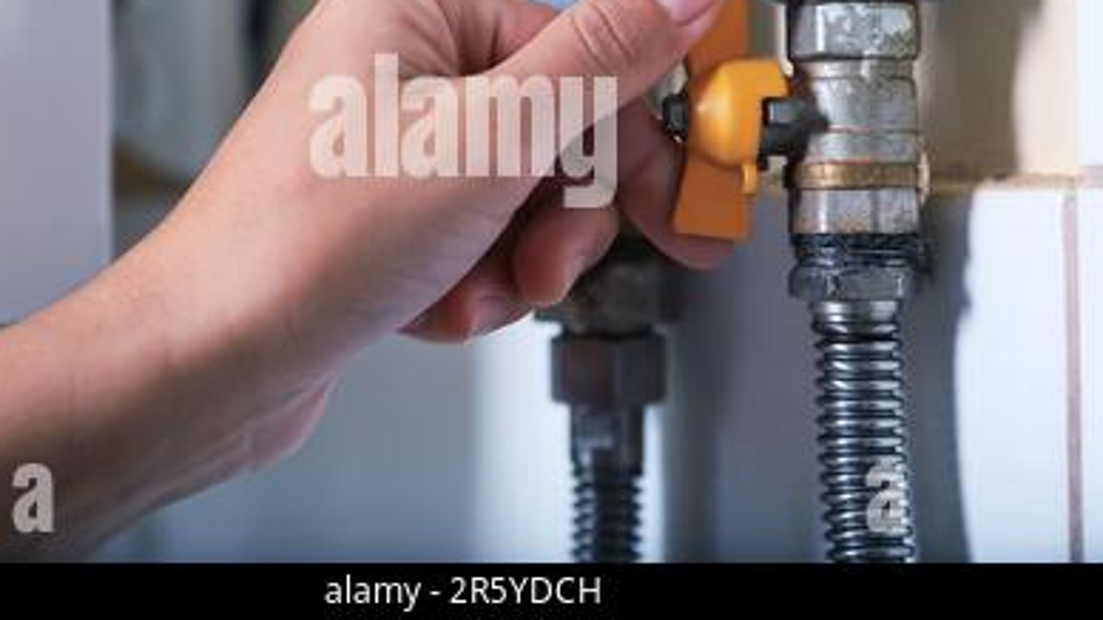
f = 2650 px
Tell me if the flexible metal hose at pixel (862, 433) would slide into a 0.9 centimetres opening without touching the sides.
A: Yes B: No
B
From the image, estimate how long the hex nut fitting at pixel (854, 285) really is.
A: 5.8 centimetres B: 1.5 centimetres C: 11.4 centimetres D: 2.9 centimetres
D
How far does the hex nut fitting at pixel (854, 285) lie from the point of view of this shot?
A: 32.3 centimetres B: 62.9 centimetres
B
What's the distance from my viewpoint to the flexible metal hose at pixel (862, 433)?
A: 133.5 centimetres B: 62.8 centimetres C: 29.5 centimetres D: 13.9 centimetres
B
